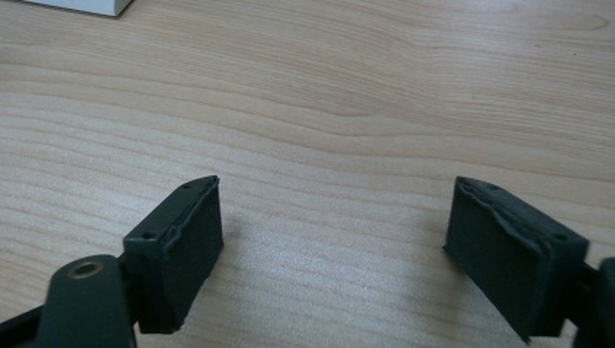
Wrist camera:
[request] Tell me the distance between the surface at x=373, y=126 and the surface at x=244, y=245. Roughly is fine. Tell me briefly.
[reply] Around 3 inches, point to point.
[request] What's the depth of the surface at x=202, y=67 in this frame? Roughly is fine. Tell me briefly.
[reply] Roughly 6 inches.
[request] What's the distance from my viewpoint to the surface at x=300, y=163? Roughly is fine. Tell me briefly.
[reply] That's 5 inches.
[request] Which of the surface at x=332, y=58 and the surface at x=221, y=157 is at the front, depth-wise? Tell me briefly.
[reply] The surface at x=221, y=157 is in front.
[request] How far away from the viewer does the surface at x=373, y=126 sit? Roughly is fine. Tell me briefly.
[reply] Around 5 inches.
